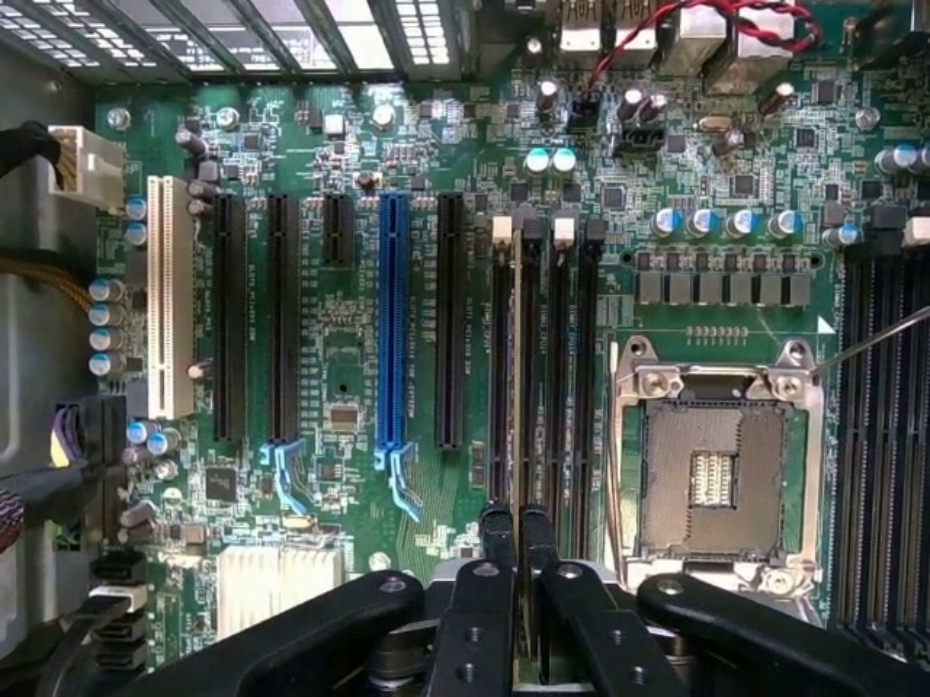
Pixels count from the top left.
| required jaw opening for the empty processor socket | 1.9 inches |
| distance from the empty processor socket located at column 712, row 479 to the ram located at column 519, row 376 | 3.1 inches |
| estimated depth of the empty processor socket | 8.1 inches |
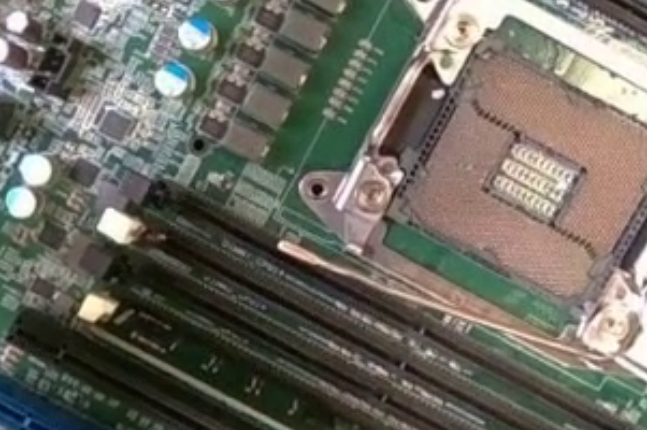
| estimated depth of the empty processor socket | 8.5 inches |
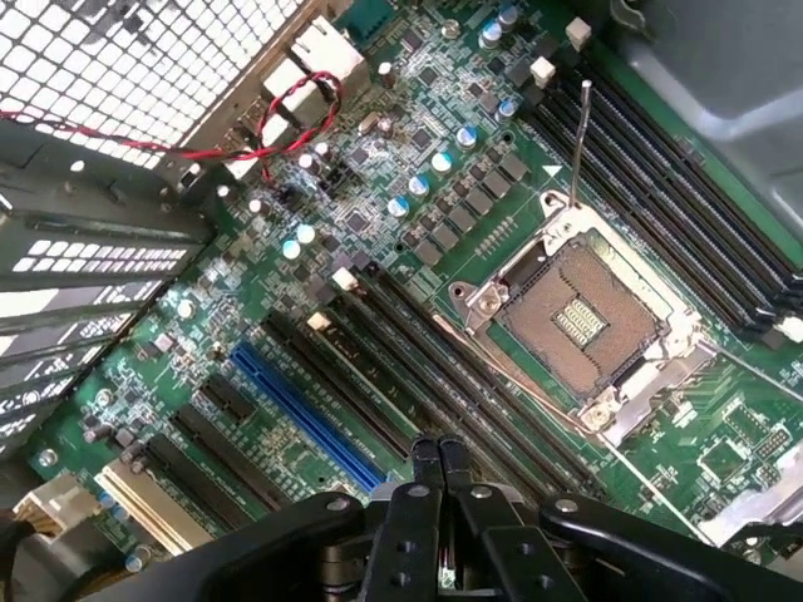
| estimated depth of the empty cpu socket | 8.6 inches |
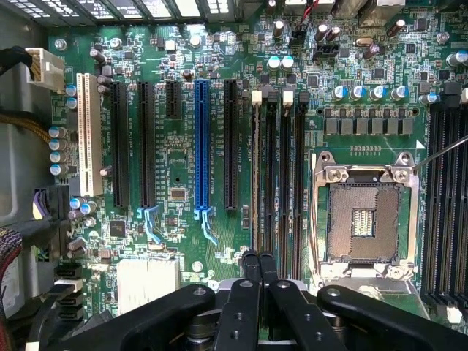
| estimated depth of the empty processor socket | 8.1 inches |
